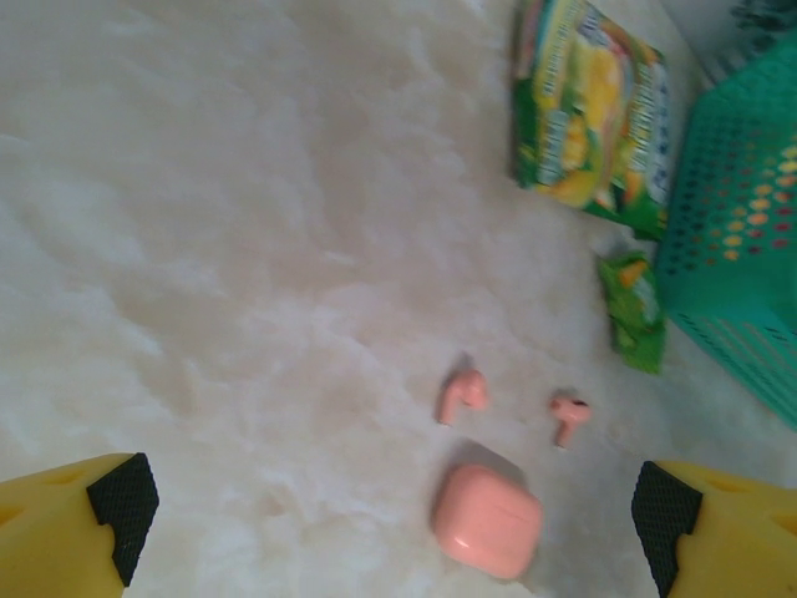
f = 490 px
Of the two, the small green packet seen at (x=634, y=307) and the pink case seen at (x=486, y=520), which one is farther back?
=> The small green packet.
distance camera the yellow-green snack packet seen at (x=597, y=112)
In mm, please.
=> 288 mm.
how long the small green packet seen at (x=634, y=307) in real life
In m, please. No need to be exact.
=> 0.08 m.
